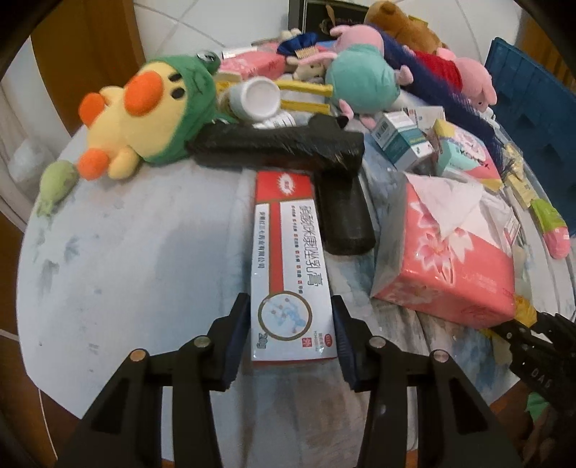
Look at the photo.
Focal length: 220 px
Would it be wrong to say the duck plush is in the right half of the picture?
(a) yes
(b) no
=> a
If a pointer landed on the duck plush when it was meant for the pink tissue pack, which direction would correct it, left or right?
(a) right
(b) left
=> a
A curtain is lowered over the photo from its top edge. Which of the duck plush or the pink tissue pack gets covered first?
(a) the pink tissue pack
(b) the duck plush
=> b
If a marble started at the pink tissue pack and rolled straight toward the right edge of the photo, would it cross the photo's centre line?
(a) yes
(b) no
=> b
